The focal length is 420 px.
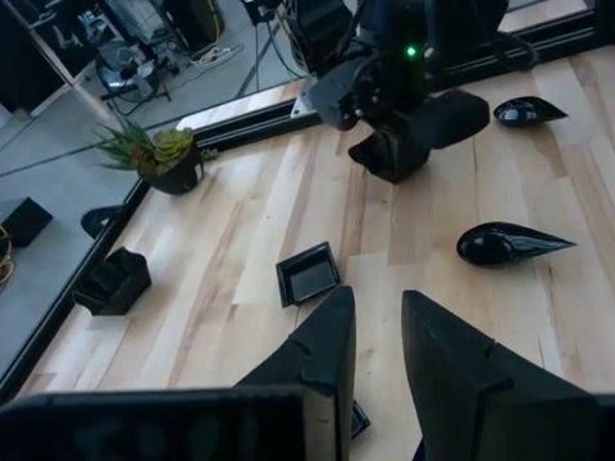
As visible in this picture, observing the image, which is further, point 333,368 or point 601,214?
point 601,214

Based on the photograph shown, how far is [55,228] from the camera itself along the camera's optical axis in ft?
9.774

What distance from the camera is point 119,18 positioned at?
3.961 meters

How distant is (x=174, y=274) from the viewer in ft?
1.777

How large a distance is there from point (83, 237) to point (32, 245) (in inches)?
20.48

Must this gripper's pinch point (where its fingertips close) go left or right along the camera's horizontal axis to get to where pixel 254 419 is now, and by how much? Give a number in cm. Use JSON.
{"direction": "left", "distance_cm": 2.4}

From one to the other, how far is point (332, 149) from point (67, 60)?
14.947 feet

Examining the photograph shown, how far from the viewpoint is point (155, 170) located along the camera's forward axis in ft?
2.113

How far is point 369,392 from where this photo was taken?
32.2cm

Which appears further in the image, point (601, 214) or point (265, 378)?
point (601, 214)

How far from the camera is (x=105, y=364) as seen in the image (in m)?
0.481

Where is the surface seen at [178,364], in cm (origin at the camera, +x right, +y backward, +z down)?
(-13.0, -43.3, 13.7)

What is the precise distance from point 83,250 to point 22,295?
41.3 cm

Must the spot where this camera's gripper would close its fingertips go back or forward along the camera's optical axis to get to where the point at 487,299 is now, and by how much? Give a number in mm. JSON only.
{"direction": "forward", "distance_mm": 221}

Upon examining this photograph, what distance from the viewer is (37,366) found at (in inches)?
20.97

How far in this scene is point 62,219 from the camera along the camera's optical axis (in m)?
3.037

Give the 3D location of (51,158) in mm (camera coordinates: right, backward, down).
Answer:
(-2334, -3997, -664)

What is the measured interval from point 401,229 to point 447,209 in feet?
0.169

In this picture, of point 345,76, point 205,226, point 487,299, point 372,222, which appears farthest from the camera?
point 205,226

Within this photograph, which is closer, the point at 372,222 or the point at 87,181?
the point at 372,222

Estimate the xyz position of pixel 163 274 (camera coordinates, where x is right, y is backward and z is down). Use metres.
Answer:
(-0.185, -0.553, 0.057)

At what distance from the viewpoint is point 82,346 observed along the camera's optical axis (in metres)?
0.522

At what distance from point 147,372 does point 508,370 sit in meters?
0.447

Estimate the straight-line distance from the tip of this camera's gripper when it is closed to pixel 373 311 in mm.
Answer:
272

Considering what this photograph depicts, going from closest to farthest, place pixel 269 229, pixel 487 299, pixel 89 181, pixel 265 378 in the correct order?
pixel 265 378 → pixel 487 299 → pixel 269 229 → pixel 89 181

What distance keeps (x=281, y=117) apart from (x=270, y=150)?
0.197ft

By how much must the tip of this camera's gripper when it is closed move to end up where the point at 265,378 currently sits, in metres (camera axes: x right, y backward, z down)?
(-0.026, 0.046, 0.002)
